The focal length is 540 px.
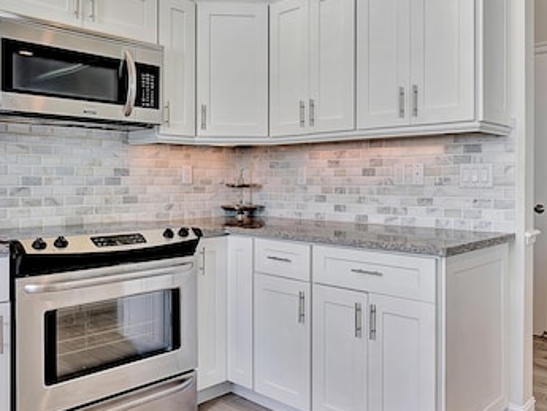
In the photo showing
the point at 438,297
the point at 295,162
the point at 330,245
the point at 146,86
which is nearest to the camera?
the point at 438,297

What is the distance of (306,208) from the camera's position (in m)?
3.48

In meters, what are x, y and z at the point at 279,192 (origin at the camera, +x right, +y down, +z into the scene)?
(0.05, -0.09, 3.65)

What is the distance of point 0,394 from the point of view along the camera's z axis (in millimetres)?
2249

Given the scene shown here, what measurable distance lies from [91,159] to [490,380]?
2.36 m

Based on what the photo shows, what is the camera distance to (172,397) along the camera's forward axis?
2.72 m

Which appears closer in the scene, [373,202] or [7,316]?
[7,316]

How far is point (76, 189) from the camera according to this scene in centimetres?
308

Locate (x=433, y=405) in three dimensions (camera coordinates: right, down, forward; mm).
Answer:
(627, 777, 2090)

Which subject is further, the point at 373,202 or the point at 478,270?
the point at 373,202

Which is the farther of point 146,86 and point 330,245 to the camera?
point 146,86

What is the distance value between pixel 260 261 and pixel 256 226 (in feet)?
1.01

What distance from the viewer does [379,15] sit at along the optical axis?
2635 mm

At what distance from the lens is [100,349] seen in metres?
2.52

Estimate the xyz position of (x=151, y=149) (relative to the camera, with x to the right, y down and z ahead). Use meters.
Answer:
(-0.73, -0.34, 3.38)

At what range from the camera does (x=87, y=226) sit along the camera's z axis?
3.01m

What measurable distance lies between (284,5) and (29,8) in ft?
4.33

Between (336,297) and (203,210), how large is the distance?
1489 millimetres

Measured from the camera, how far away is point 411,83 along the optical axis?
2.53 metres

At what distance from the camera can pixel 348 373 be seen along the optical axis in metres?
2.40

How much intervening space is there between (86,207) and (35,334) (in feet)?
3.19

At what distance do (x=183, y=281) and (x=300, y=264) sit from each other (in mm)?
597

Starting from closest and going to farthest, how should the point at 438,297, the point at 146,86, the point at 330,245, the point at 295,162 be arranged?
the point at 438,297
the point at 330,245
the point at 146,86
the point at 295,162
